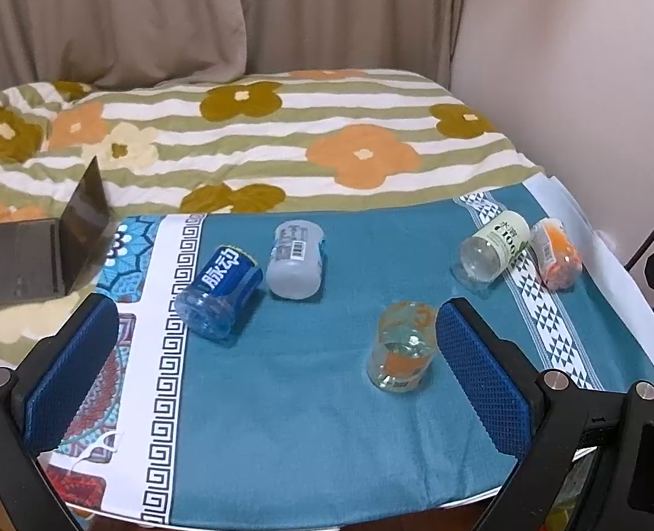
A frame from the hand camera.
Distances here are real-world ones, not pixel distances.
(1) Distance, the spot at pixel (387, 157) to the spot at pixel (344, 4)?
Solution: roughly 801 millimetres
(2) Distance, the spot at pixel (325, 484) to the spot at pixel (278, 514)?
Solution: roughly 50 millimetres
(3) Distance, the spot at pixel (553, 93) to the spot at pixel (496, 50)?
Solution: roughly 322 millimetres
(4) the depth at the spot at pixel (553, 93)?
Solution: roughly 918 millimetres
